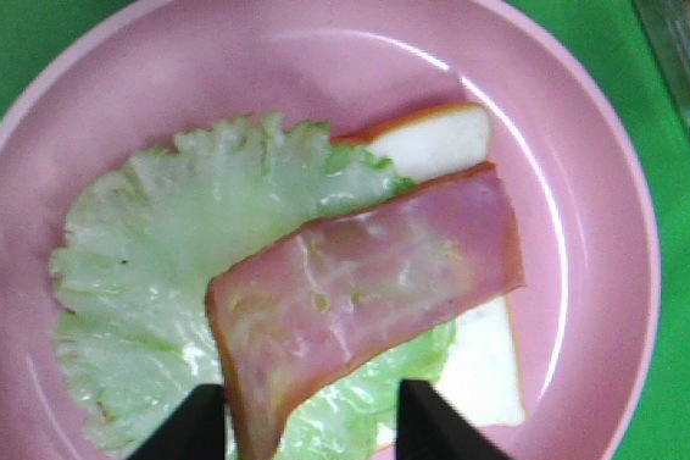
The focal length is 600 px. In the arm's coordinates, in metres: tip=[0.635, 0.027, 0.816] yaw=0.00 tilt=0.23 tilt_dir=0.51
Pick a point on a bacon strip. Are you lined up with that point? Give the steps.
Bacon strip: at (355, 283)
Spot straight below the gripper: (266, 329)
Offset right in the image ≈ 0.023 m
Offset up in the image ≈ 0.015 m
Image right, in the arm's axes = (cos(yaw), sin(yaw)) = (cos(0.00), sin(0.00)) = (1.000, 0.000)
Image up, in the arm's axes = (-sin(yaw), cos(yaw)) = (0.000, 1.000)
Move = offset right × image right + offset up × image up = 0.023 × (1.000, 0.000) + 0.015 × (0.000, 1.000) = (0.023, 0.015) m
Goal = tip + move = (0.635, 0.027) + (0.023, 0.015) = (0.658, 0.042) m
Length of the move = √(0.023² + 0.015²) = 0.027 m
Lined up (within 0.02 m)? 0.027 ≥ 0.02, so no
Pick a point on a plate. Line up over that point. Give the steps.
Plate: at (166, 67)
Spot straight below the gripper: (266, 329)
Offset right in the image ≈ -0.025 m
Offset up in the image ≈ 0.071 m
Image right, in the arm's axes = (cos(yaw), sin(yaw)) = (cos(0.00), sin(0.00)) = (1.000, 0.000)
Image up, in the arm's axes = (-sin(yaw), cos(yaw)) = (0.000, 1.000)
Move = offset right × image right + offset up × image up = -0.025 × (1.000, 0.000) + 0.071 × (0.000, 1.000) = (-0.025, 0.071) m
Goal = tip + move = (0.635, 0.027) + (-0.025, 0.071) = (0.610, 0.098) m
Length of the move = √((-0.025)² + 0.071²) = 0.075 m
Lined up before moving (within 0.02 m)? 0.075 ≥ 0.02, so no
